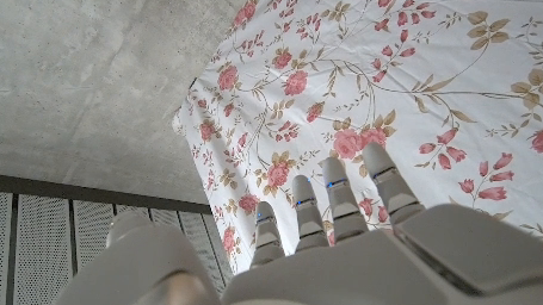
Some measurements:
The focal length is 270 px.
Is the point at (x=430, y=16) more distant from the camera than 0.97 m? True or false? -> False
